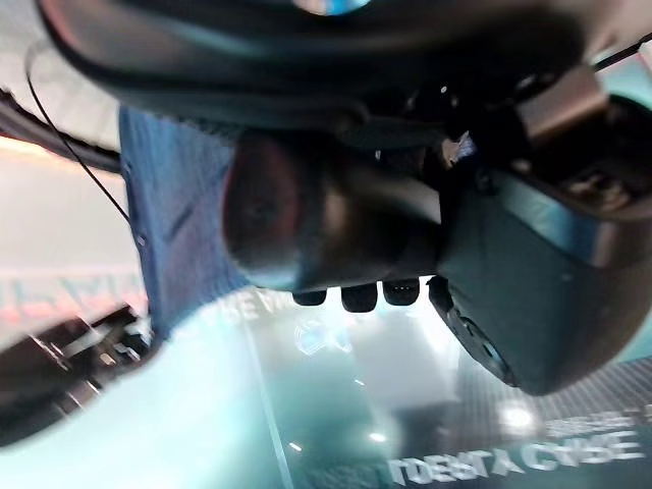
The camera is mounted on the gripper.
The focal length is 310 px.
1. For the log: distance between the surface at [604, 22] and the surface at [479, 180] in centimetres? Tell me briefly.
Straight-line distance, the surface at [604, 22] to the surface at [479, 180]: 3.0 centimetres.
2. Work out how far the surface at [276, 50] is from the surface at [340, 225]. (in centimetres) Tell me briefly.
The Euclidean distance from the surface at [276, 50] to the surface at [340, 225] measures 3.7 centimetres.
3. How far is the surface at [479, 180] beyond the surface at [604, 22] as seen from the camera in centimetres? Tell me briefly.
Measured from the camera, the surface at [479, 180] sits behind the surface at [604, 22] by 2.2 centimetres.
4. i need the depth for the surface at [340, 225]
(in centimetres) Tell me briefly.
From where the picture was taken, the surface at [340, 225] is about 7.3 centimetres away.
